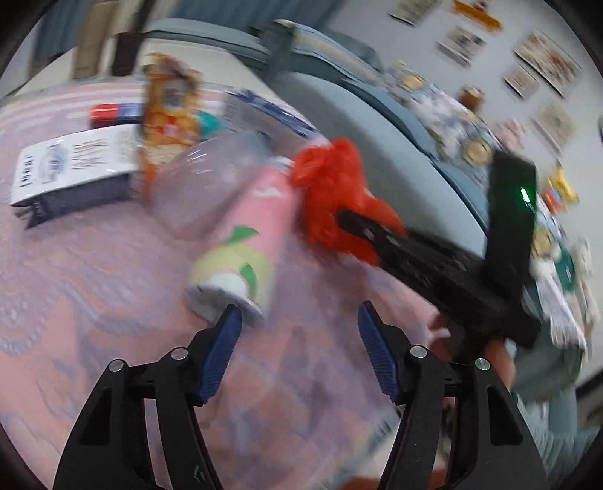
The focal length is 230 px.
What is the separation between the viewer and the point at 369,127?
753 millimetres

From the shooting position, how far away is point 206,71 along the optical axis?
47.1 centimetres

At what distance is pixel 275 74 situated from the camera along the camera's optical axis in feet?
3.32

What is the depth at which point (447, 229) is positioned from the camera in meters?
0.58

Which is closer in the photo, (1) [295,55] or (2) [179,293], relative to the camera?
(2) [179,293]

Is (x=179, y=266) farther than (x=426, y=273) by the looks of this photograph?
Yes

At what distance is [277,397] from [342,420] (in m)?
0.06

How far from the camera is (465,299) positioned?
0.11 metres

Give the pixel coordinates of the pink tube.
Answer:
[244, 241]

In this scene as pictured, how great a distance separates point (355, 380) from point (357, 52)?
2.16 meters

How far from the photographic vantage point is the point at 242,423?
0.393 feet

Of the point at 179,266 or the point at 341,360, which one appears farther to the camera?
the point at 341,360

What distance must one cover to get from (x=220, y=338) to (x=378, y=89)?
159.2 centimetres

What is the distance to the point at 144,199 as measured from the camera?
0.574 feet

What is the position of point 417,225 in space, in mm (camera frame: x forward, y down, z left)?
(628, -71, -344)

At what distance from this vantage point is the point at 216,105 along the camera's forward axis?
13.94 inches

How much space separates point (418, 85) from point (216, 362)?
5.073ft

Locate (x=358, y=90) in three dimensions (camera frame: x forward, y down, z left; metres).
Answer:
(1.045, -0.881, -0.318)
